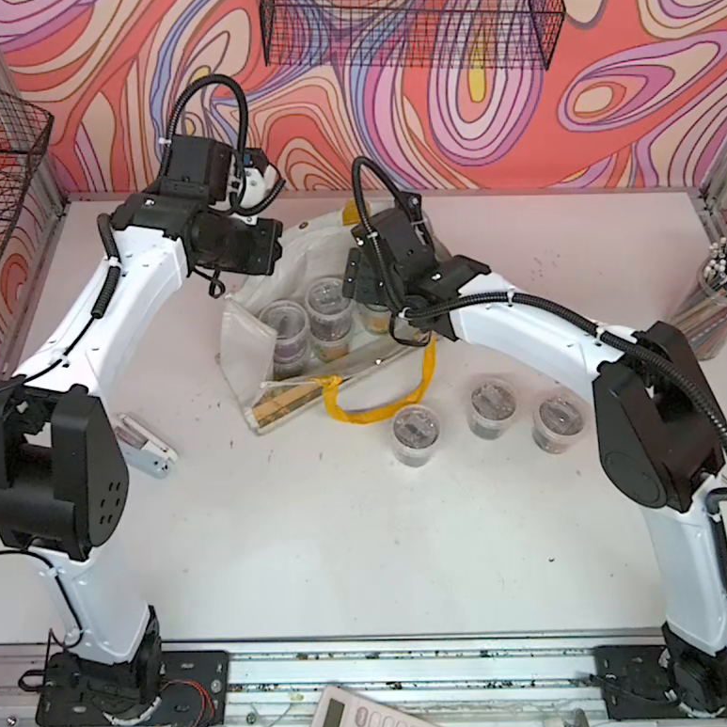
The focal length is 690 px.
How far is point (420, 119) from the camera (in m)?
1.153
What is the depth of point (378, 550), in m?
0.843
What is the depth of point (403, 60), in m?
1.066
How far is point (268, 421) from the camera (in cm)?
94.6
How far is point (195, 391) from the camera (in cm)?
97.4
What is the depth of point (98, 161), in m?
1.202
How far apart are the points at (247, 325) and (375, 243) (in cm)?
21.1
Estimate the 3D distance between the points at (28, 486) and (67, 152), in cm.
81.7
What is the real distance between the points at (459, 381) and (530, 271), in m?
0.243
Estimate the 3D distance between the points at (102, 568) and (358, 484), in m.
0.400
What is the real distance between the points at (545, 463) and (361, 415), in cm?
25.1
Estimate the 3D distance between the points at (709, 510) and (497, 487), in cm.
35.0
